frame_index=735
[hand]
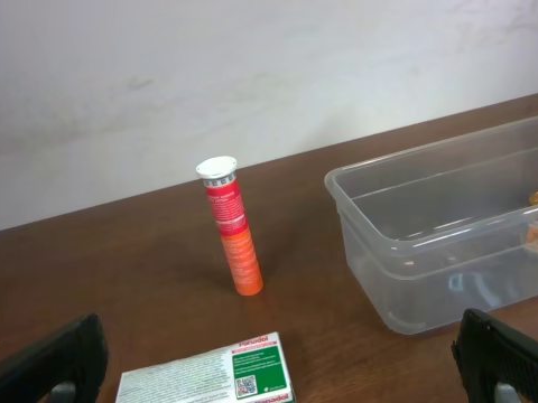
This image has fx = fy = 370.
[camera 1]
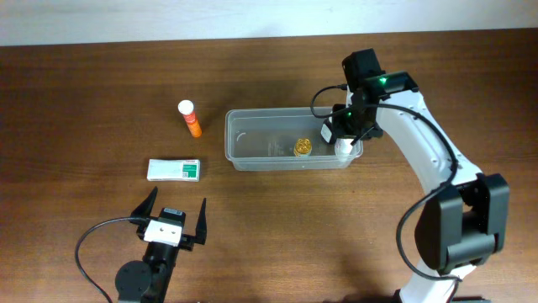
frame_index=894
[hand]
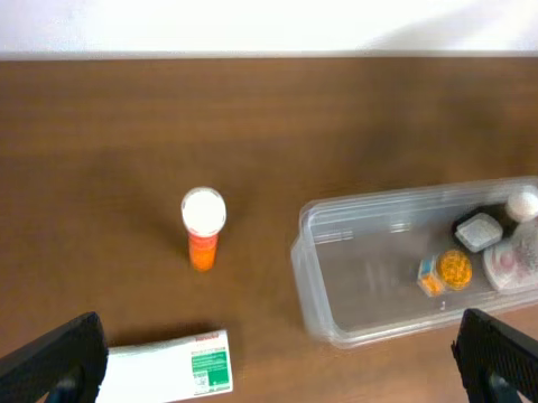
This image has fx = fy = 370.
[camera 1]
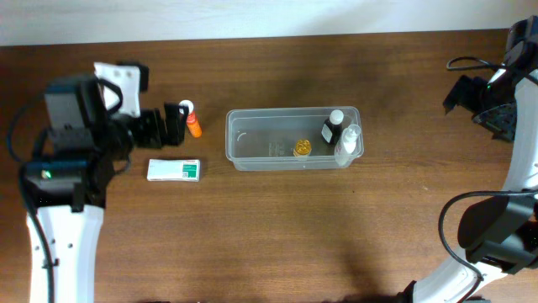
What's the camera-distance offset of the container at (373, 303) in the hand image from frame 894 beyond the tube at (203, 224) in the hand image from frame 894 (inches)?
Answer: Roughly 5.3 inches.
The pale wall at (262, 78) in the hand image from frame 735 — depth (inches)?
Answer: Roughly 23.2 inches.
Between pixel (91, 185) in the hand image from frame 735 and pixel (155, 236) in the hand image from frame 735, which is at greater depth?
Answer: Pixel (91, 185) in the hand image from frame 735.
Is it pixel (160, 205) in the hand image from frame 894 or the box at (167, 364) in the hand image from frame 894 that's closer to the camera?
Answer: The box at (167, 364) in the hand image from frame 894.
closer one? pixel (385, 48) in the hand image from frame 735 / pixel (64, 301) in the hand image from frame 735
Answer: Pixel (64, 301) in the hand image from frame 735.
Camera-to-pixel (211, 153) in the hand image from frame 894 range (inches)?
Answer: Roughly 18.7 inches.
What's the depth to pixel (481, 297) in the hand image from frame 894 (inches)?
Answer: Roughly 17.8 inches.
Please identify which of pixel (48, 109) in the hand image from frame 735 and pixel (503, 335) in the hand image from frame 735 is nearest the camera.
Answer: Pixel (503, 335) in the hand image from frame 735.
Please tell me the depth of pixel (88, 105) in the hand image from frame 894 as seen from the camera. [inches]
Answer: Roughly 18.8 inches.
